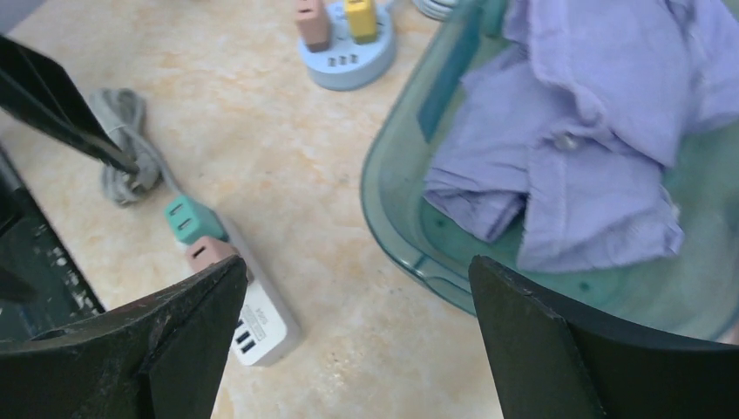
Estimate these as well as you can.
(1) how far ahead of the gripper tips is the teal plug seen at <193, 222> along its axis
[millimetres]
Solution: 116
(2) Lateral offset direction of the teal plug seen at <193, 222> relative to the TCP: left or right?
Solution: left
